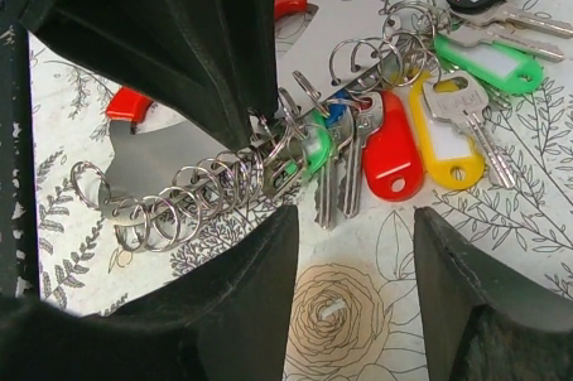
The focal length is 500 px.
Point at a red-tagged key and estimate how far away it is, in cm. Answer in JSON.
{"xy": [393, 163], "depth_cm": 18.6}
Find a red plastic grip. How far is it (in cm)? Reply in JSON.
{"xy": [129, 106], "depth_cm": 22.9}
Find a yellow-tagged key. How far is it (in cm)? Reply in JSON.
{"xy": [454, 164], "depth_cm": 18.1}
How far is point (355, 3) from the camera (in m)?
0.24
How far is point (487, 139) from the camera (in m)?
0.19
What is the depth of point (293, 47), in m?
0.23
